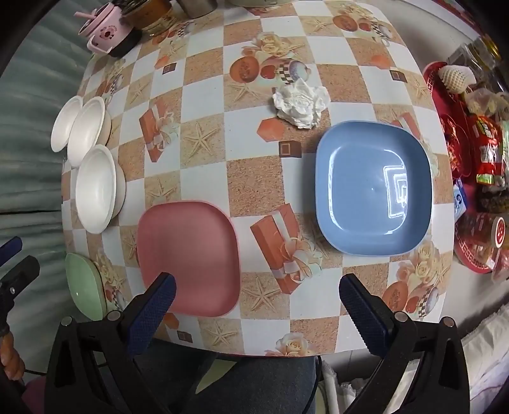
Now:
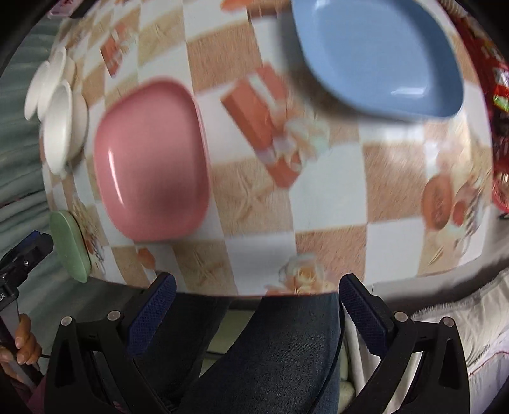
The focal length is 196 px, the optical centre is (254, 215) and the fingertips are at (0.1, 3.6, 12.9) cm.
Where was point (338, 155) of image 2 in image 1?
[326, 274]
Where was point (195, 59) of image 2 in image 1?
[233, 179]
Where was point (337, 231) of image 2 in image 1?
[318, 320]
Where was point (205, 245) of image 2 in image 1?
[225, 320]
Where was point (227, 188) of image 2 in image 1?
[248, 288]
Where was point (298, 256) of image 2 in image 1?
[291, 334]
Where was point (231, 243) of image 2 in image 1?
[245, 322]
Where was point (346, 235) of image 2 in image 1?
[325, 322]
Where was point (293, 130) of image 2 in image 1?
[298, 258]
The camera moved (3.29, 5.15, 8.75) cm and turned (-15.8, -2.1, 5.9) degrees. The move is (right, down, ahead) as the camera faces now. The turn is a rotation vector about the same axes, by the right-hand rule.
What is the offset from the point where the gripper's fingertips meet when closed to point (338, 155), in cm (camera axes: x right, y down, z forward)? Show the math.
Match in image 1: (326, 274)
Lens distortion: too large to triangulate
Estimated depth ≈ 14.7 cm
Right of the camera ≈ 6.9 cm
Down from the camera ≈ -4.9 cm
From the fingertips = (right, down, depth) - fingertips = (6.9, -4.9, 14.7) - (0.1, 3.6, 12.9) = (6.8, -8.5, 1.8) cm
Between the fingers? no
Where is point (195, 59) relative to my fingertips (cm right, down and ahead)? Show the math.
Match in image 1: (233, 179)
Lens distortion: too large to triangulate
Estimated depth ≈ 13.8 cm
Right of the camera ≈ -5.7 cm
Down from the camera ≈ -15.1 cm
From the fingertips = (right, down, depth) - fingertips = (-5.7, -15.1, 13.8) - (0.1, 3.6, 12.9) = (-5.8, -18.7, 0.9) cm
Between the fingers? no
